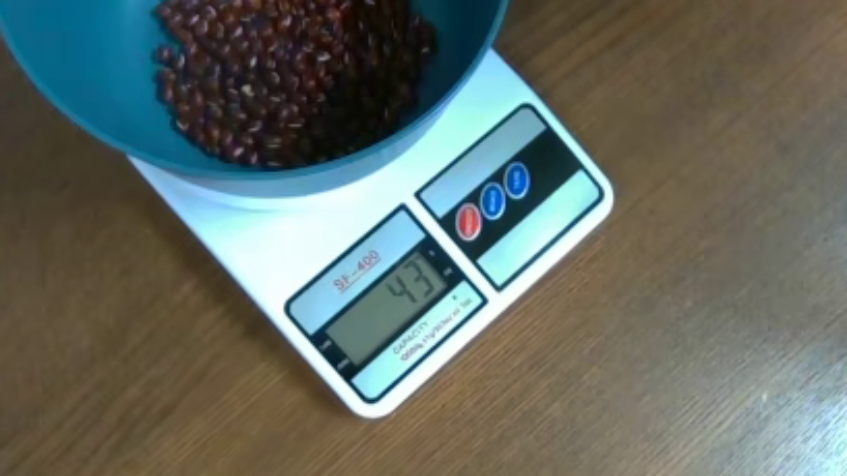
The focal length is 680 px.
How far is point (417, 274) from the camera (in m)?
0.288
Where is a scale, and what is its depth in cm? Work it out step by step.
Location: (386, 263)
Opposite edges: (251, 296), (509, 69)
Span in the image = √((509 - 251)² + (296 - 69)²) = 344 px
True span ≈ 15.1 cm
Depth = focal length · true span / span in the image = 680 · 15.1 / 344 = 29.8 cm
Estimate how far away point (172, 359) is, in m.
0.294
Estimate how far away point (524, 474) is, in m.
0.298
